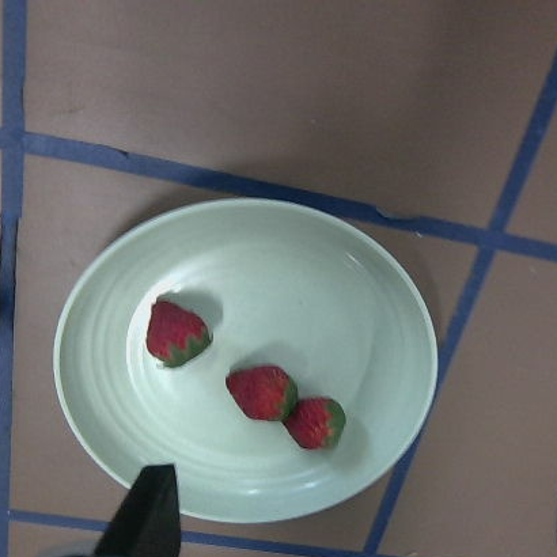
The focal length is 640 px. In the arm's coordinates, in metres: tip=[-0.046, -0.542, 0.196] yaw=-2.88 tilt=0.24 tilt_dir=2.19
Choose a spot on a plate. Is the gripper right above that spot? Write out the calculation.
Plate: at (294, 291)
Going straight down, the gripper lands at: (320, 254)
Offset right in the image ≈ -0.014 m
Offset up in the image ≈ -0.021 m
Image right, in the arm's axes = (cos(yaw), sin(yaw)) = (cos(-2.88), sin(-2.88)) = (-0.966, -0.259)
Image up, in the arm's axes = (-sin(yaw), cos(yaw)) = (0.259, -0.966)
Move = offset right · image right + offset up · image up = -0.014 · (-0.966, -0.259) + (-0.021) · (0.259, -0.966) = (0.008, 0.024) m
Target = tip + move = (-0.046, -0.542) + (0.008, 0.024) = (-0.038, -0.518) m
Length of the move = √(0.008² + 0.024²) = 0.025 m
Lined up (within 0.02 m)? 0.025 ≥ 0.02, so no
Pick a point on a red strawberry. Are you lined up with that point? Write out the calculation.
Red strawberry: at (264, 393)
Going straight down, the gripper lands at: (320, 254)
Offset right in the image ≈ -0.032 m
Offset up in the image ≈ -0.070 m
Image right, in the arm's axes = (cos(yaw), sin(yaw)) = (cos(-2.88), sin(-2.88)) = (-0.966, -0.259)
Image up, in the arm's axes = (-sin(yaw), cos(yaw)) = (0.259, -0.966)
Move = offset right · image right + offset up · image up = -0.032 · (-0.966, -0.259) + (-0.070) · (0.259, -0.966) = (0.013, 0.076) m
Target = tip + move = (-0.046, -0.542) + (0.013, 0.076) = (-0.033, -0.466) m
Length of the move = √(0.013² + 0.076²) = 0.077 m
Lined up (within 0.02 m)? 0.077 ≥ 0.02, so no
